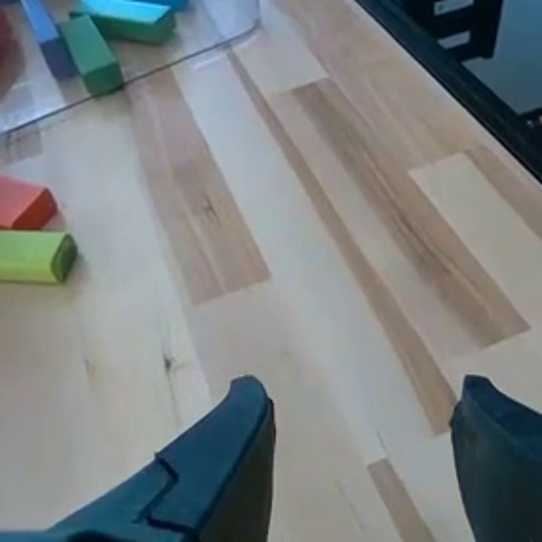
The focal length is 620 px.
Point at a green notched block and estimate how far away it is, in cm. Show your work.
Location: (135, 21)
Opposite edges: (71, 12), (174, 27)
Apparent size = √((174 − 71)² + (27 − 12)²) = 104 px
Real size ≈ 7.1 cm
Distance from the camera = focal length × real size ÷ apparent size = 620 × 7.1 ÷ 104 = 42.3 cm
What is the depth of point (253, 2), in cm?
44.2
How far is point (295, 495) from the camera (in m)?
0.219
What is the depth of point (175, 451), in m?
0.076
